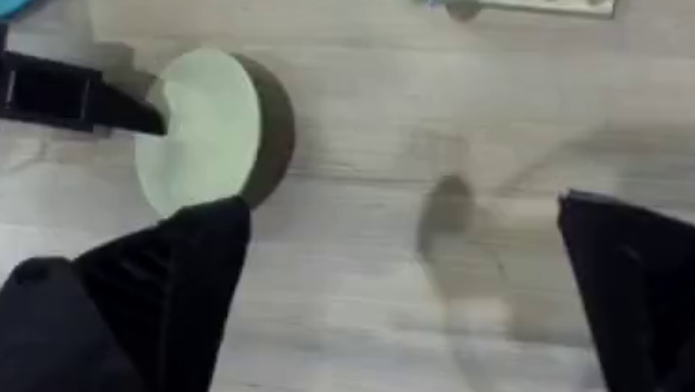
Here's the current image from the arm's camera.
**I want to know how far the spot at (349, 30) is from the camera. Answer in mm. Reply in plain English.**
Seen from the camera, the spot at (349, 30) lies at a depth of 446 mm.

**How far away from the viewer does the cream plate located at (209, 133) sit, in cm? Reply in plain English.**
Measured from the camera, the cream plate located at (209, 133) is 44.4 cm away.

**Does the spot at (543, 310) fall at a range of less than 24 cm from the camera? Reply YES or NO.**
NO.

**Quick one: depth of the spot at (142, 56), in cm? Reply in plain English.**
The spot at (142, 56) appears at a camera distance of 48.5 cm.

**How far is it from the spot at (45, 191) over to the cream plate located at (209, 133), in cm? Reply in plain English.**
The spot at (45, 191) and the cream plate located at (209, 133) sit about 14.6 cm from each other.

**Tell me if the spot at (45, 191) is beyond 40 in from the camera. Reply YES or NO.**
NO.

